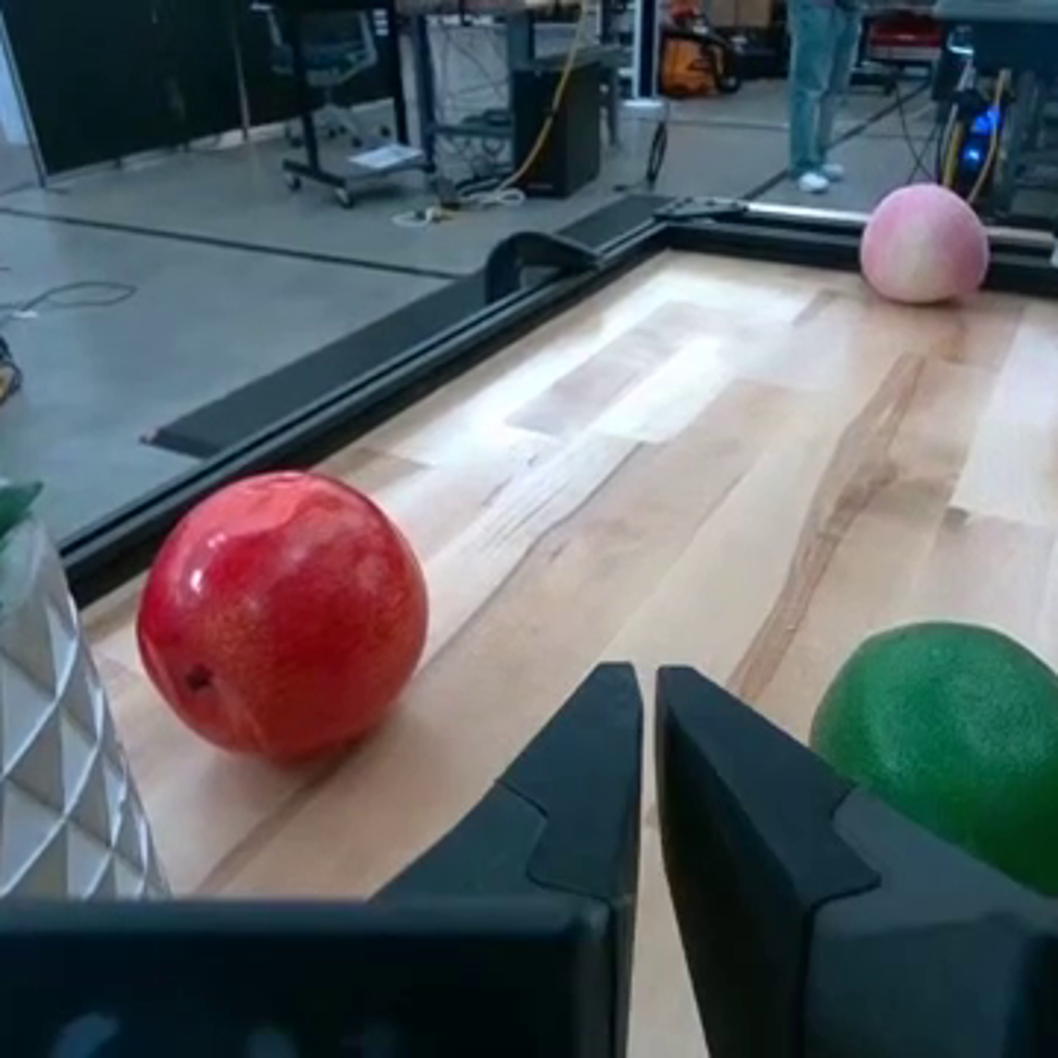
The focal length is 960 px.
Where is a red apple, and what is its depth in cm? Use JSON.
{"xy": [283, 612], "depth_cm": 25.0}
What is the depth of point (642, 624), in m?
0.342
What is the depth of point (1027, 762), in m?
0.204
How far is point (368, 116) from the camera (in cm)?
527.8
